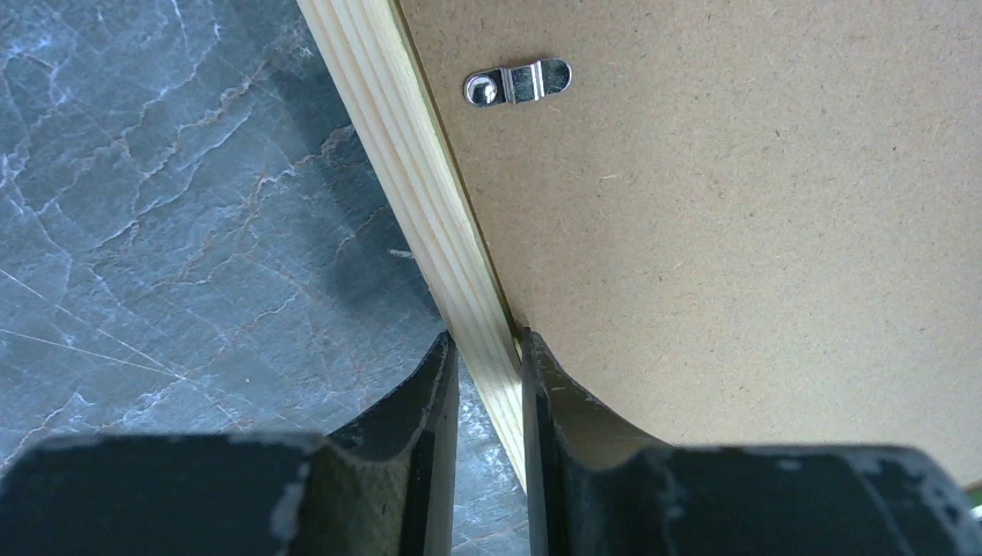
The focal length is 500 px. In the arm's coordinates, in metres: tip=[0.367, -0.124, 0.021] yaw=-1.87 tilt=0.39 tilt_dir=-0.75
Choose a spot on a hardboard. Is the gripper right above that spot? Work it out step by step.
Hardboard: at (727, 197)
Spot straight below the gripper: (491, 340)
Offset right in the picture ≈ 0.069 m
Offset up in the picture ≈ 0.040 m
Picture right, in the arm's axes = (cos(yaw), sin(yaw)) = (cos(-1.87), sin(-1.87)) = (-0.295, -0.956)
Picture up, in the arm's axes = (-sin(yaw), cos(yaw)) = (0.956, -0.295)
Move = offset right × picture right + offset up × picture up = 0.069 × (-0.295, -0.956) + 0.040 × (0.956, -0.295) = (0.018, -0.078) m
New position = tip + move = (0.367, -0.124) + (0.018, -0.078) = (0.385, -0.202) m
Length of the move = √(0.018² + (-0.078)²) = 0.080 m
Lined up (within 0.02 m)? 0.080 ≥ 0.02, so no
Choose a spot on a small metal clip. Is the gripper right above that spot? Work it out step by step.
Small metal clip: at (522, 83)
Spot straight below the gripper: (491, 340)
Offset right in the picture ≈ 0.009 m
Offset up in the picture ≈ 0.072 m
Picture right, in the arm's axes = (cos(yaw), sin(yaw)) = (cos(-1.87), sin(-1.87)) = (-0.295, -0.956)
Picture up, in the arm's axes = (-sin(yaw), cos(yaw)) = (0.956, -0.295)
Move = offset right × picture right + offset up × picture up = 0.009 × (-0.295, -0.956) + 0.072 × (0.956, -0.295) = (0.066, -0.030) m
New position = tip + move = (0.367, -0.124) + (0.066, -0.030) = (0.433, -0.154) m
Length of the move = √(0.066² + (-0.030)²) = 0.072 m
Lined up (within 0.02 m)? 0.072 ≥ 0.02, so no
